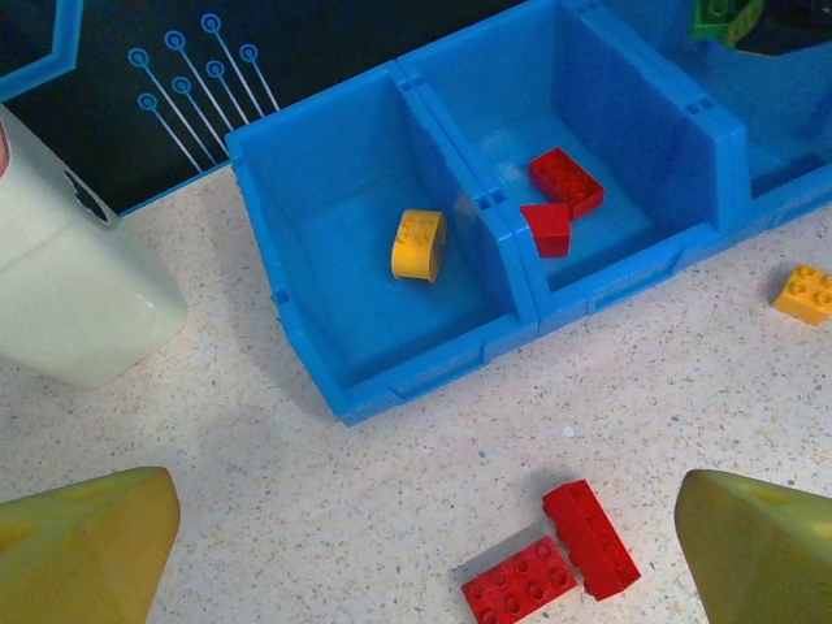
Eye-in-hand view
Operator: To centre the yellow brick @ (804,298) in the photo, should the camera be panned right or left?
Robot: right
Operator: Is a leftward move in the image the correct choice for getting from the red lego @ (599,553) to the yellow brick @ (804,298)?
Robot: no
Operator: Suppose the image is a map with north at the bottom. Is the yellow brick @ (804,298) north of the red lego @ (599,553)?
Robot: no
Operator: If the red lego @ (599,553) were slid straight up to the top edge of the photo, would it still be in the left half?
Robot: no
